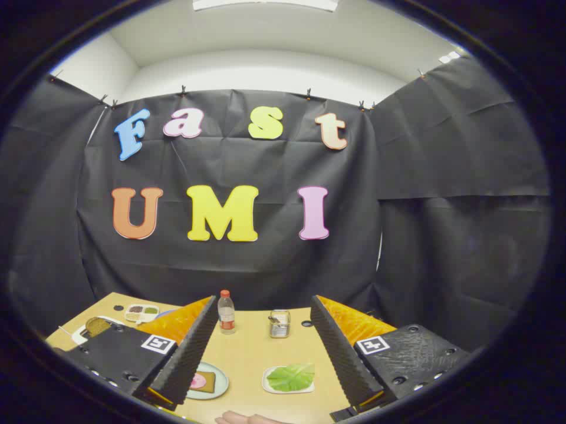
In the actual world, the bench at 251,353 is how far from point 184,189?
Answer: approx. 88 centimeters
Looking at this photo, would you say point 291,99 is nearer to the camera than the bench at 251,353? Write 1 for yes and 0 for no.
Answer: 0
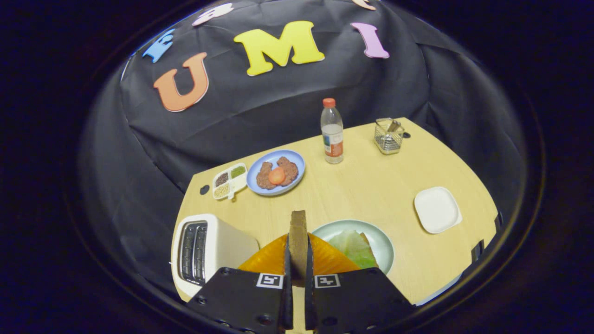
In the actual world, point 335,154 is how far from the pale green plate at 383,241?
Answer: approx. 32 centimeters
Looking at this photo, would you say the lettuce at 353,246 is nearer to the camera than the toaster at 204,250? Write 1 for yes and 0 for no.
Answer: 0
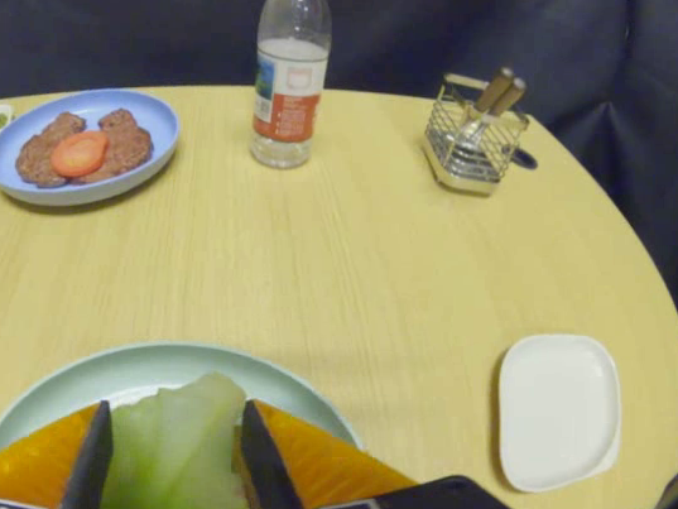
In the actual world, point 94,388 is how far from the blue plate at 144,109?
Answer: approx. 36 centimeters
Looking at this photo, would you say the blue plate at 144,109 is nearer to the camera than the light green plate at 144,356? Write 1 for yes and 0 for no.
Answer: 0
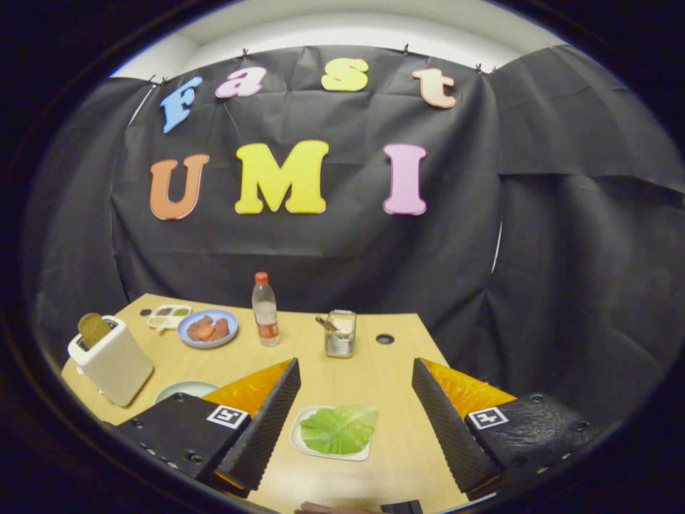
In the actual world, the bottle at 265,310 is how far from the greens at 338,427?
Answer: approx. 36 centimeters
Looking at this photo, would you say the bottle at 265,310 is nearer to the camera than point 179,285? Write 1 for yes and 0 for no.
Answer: 1
